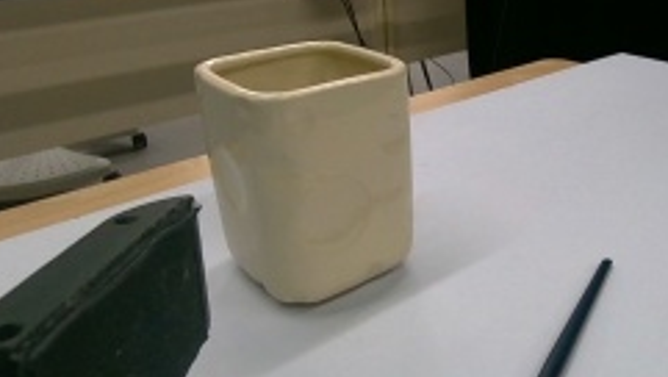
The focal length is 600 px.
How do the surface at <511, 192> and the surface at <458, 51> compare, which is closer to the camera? The nearer one is the surface at <511, 192>.
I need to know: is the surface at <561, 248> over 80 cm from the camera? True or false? false
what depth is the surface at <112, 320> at Around 7.3 cm.
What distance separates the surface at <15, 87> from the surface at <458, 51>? About 122.3 cm.
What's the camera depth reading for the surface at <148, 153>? Looks like 212.1 cm.
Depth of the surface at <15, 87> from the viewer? About 132.9 cm from the camera.
